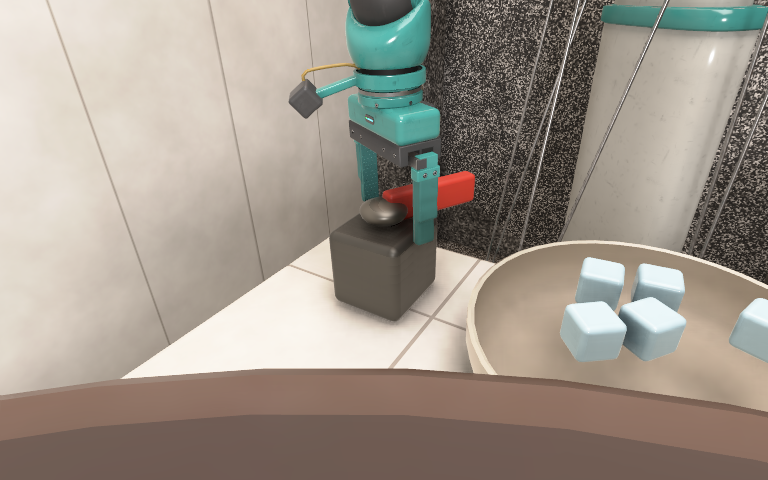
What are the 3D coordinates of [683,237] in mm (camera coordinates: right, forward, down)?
(562, 827, -5)

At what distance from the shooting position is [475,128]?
70.74 inches

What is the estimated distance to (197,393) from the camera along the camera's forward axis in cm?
9.9

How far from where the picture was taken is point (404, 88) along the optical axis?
401 millimetres

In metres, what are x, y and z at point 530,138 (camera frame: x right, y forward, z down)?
(0.563, 1.694, -0.390)

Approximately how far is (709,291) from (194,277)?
1080 millimetres

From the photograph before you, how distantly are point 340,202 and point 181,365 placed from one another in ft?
3.947

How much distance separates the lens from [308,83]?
407 millimetres

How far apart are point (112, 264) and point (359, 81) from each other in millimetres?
811

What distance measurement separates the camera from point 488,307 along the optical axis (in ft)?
1.479

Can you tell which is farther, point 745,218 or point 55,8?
point 745,218

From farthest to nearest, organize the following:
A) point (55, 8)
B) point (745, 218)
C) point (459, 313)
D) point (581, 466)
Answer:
point (745, 218), point (55, 8), point (459, 313), point (581, 466)

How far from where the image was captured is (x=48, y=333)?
880mm

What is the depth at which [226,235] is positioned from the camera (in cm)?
120.1

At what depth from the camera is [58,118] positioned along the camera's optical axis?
0.804 meters

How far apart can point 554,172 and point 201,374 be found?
5.797 ft

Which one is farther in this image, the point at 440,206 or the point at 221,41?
the point at 221,41

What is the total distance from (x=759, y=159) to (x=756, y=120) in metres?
0.859

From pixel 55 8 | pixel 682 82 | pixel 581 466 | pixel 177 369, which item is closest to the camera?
pixel 581 466

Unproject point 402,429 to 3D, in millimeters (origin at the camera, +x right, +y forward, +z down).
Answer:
(4, 97, 42)

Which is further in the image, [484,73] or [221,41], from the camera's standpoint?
[484,73]

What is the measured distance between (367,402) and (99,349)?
1.100 metres

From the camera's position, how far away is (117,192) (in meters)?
0.926
